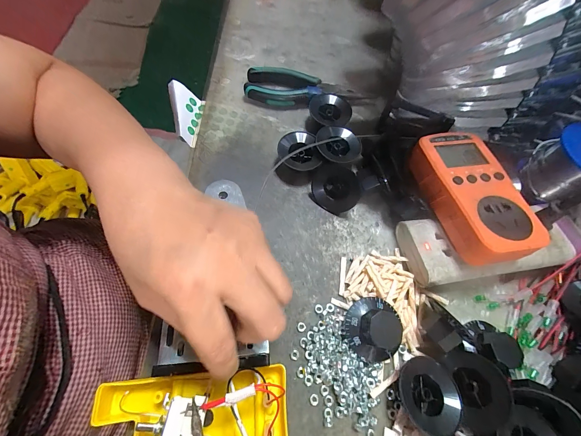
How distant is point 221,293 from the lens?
5.07 inches

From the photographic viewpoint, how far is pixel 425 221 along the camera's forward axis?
0.251 metres

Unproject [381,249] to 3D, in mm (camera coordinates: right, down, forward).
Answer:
(90, 31, 260)

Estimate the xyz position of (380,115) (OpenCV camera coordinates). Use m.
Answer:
(0.111, -0.127, 0.326)

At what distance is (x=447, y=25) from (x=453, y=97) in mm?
75

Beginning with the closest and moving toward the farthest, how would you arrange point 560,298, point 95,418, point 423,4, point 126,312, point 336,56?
point 95,418
point 423,4
point 560,298
point 126,312
point 336,56

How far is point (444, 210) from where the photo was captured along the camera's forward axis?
23.7 cm

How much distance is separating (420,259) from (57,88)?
33.8 centimetres

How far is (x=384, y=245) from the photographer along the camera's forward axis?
0.861 feet

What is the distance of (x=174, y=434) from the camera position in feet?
0.495

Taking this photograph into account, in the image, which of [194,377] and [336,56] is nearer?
[194,377]

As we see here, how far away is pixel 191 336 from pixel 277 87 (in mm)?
295

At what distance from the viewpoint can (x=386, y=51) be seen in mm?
374

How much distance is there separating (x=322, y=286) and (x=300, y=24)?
1.263ft

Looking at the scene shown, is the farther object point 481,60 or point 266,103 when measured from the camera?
point 266,103

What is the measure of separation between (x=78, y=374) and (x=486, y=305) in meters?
0.407

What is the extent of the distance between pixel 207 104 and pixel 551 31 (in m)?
0.331

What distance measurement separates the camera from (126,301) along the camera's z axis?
1.103 feet

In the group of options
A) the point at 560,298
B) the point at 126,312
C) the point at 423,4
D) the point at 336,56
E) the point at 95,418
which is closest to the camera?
the point at 95,418

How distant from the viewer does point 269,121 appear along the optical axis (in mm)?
313

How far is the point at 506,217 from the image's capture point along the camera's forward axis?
0.215 meters

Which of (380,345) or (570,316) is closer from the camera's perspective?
(380,345)

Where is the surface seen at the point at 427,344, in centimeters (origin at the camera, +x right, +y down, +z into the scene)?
(11.9, 11.0, 22.8)
